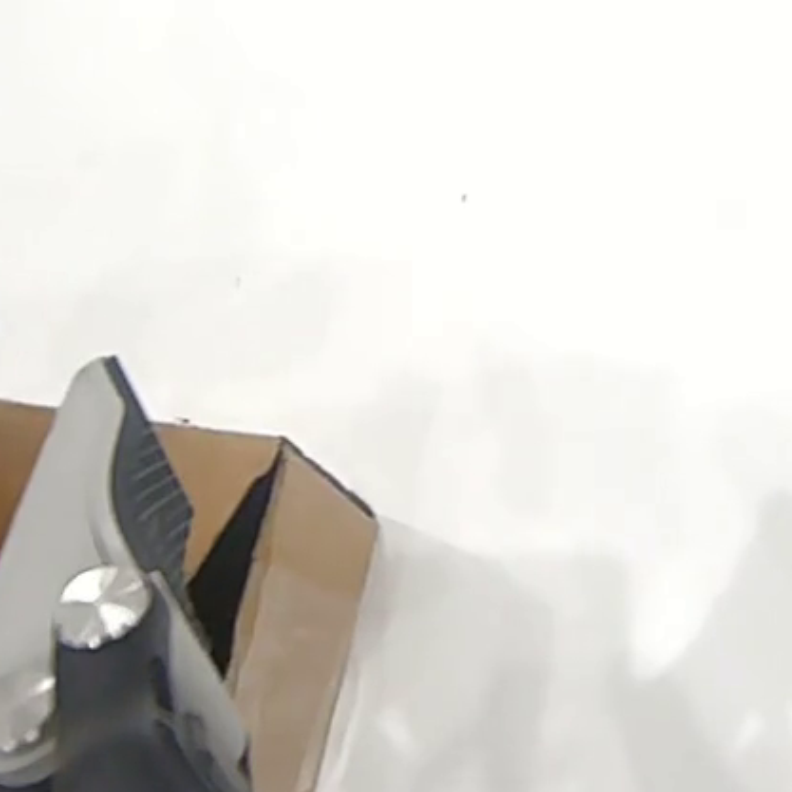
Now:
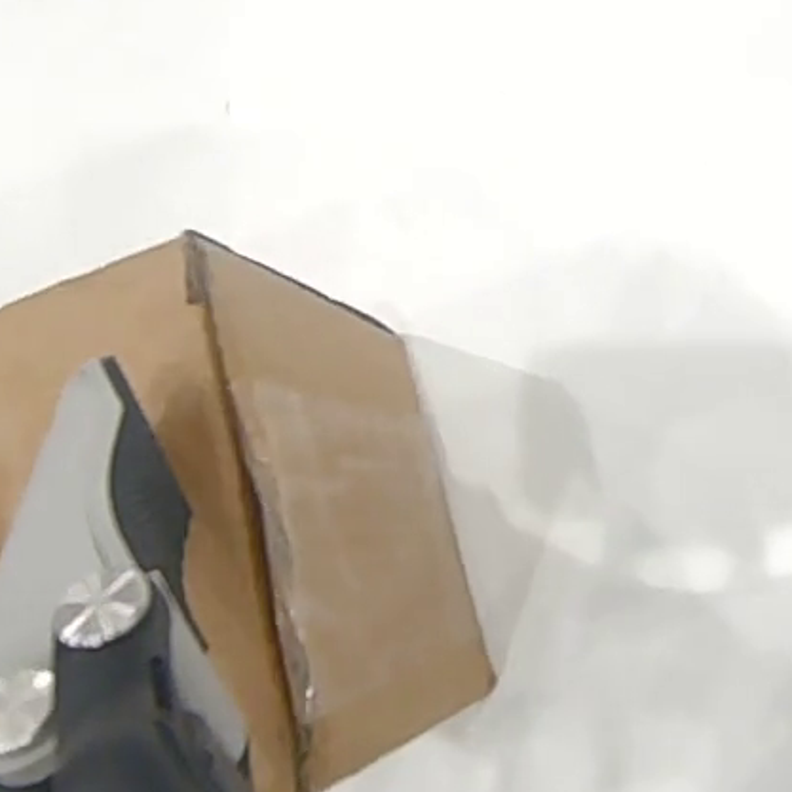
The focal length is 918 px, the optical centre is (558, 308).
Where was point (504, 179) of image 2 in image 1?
[445, 368]
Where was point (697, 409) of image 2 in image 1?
[587, 555]
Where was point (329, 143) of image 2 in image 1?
[304, 325]
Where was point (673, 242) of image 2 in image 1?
[573, 427]
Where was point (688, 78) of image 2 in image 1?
[588, 307]
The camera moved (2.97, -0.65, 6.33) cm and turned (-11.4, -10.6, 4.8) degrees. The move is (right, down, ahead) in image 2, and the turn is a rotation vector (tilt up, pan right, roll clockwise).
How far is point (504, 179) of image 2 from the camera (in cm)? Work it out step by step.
Match in image 1: (445, 368)
Lens distortion: small
Without the rotation = (445, 368) rotated by (11.4, 10.6, -4.8) degrees = (613, 187)
Shift in x = 613 - 504 = 109 px
Pixels from centre = 613 - 558 = 55 px
Depth = (focal length · move right - pixels from centre · move ahead) / shift = (918 · 2.97 - 55 · 6.33) / 109 = (2726.46 - 348.15) / 109 = 2378.31 / 109 = 21.8 cm
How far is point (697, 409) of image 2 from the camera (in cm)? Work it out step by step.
Match in image 1: (587, 555)
Lens distortion: small
Without the rotation = (587, 555) rotated by (11.4, 10.6, -4.8) degrees = (770, 360)
Shift in x = 770 - 697 = 73 px
Pixels from centre = 770 - 558 = 212 px
Depth = (focal length · move right - pixels from centre · move ahead) / shift = (918 · 2.97 - 212 · 6.33) / 73 = (2726.46 - 1341.96) / 73 = 1384.5 / 73 = 19.0 cm
